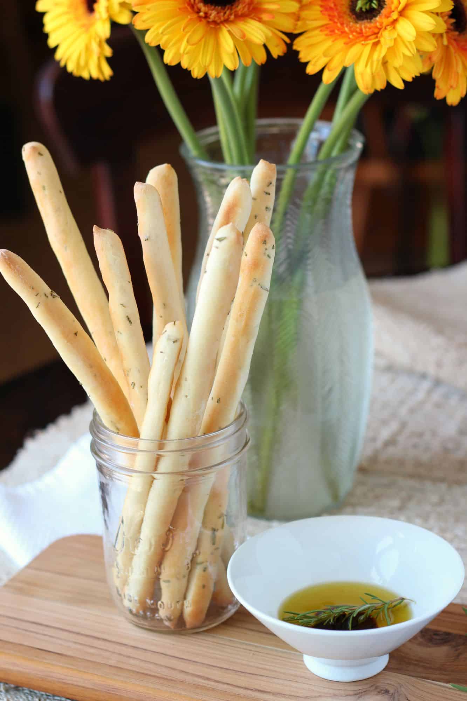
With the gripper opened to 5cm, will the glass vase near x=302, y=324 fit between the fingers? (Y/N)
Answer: N.
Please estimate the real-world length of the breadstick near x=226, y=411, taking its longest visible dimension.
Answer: 19.8cm.
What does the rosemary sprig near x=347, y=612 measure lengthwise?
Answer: 6.1cm.
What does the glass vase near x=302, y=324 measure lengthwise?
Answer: 23.8cm.
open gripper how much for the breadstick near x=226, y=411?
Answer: 1.4cm.
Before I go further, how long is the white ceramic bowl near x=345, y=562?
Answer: 11.4cm.
